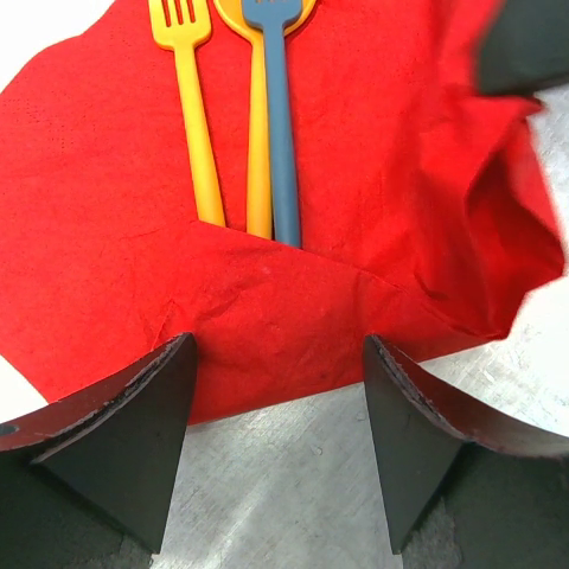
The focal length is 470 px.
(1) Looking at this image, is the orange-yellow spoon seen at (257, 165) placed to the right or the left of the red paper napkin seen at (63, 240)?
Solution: right
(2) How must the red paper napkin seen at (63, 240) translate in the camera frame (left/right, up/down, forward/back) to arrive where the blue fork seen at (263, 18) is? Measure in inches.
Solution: 2.7in right / 3.3in up / 0.4in forward
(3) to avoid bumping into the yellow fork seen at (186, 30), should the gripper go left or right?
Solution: right
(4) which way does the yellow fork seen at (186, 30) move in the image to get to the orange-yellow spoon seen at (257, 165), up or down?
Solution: down
